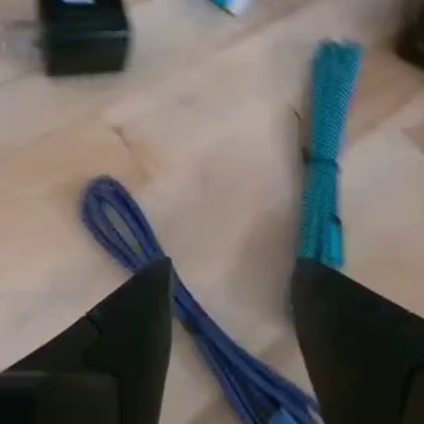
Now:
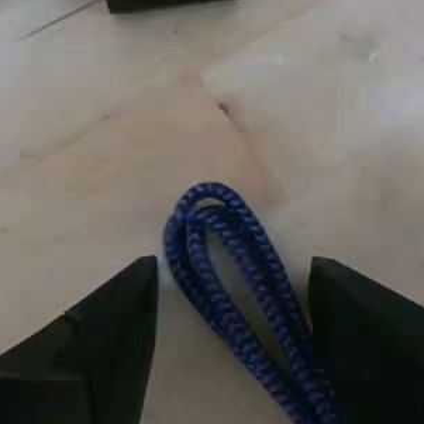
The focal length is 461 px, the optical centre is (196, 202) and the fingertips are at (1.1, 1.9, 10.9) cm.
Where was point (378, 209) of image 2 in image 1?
[202, 188]
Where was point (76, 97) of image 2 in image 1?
[27, 123]
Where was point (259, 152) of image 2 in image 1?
[138, 155]
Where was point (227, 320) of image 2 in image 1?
[120, 249]
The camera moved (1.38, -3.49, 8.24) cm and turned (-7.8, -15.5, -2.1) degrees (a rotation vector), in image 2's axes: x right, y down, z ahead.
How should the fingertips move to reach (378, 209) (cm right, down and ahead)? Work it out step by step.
In image 1: (202, 188)
Lens distortion: small
Corrected for the turn = (202, 188) rotated by (7.8, 15.5, 2.1) degrees = (333, 125)
Parallax in y = 125 - 209 = -84 px
Pixels from centre = 125 - 202 = -77 px
Depth = (focal length * move down - pixels from centre * move ahead) / parallax = (461 * (-3.49) - (-77) * 8.24) / (-84) = (-1608.89 - (-634.48)) / (-84) = -974.41 / (-84) = 11.6 cm
Right of the camera = (x - centre x) * depth / focal length = (378 - 196) * 11.6 / 461 = 4.6 cm
Down from the camera = (y - centre y) * depth / focal length = (209 - 202) * 11.6 / 461 = 0.2 cm
From the fingertips = (right, down, depth) - fingertips = (4.6, 0.2, 11.6) - (1.1, 1.9, 10.9) = (3.5, -1.7, 0.7) cm
Would closing now pinch that exact spot? maybe
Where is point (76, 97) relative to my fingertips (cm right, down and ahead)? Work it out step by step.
In image 1: (27, 123)
Lens distortion: small
Corrected for the turn = (27, 123) rotated by (7.8, 15.5, 2.1) degrees = (160, 59)
Parallax in x = 160 - 76 = 84 px
Pixels from centre = 160 - 196 = -36 px
Depth = (focal length * move right - pixels from centre * move ahead) / parallax = (461 * 1.38 - (-36) * 8.24) / 84 = (636.18 - (-296.64)) / 84 = 932.82 / 84 = 11.1 cm
Right of the camera = (x - centre x) * depth / focal length = (76 - 196) * 11.1 / 461 = -2.9 cm
Down from the camera = (y - centre y) * depth / focal length = (97 - 202) * 11.1 / 461 = -2.5 cm
From the fingertips = (right, down, depth) - fingertips = (-2.9, -2.5, 11.1) - (1.1, 1.9, 10.9) = (-4.0, -4.4, 0.2) cm
Would closing now pinch that exact spot? no
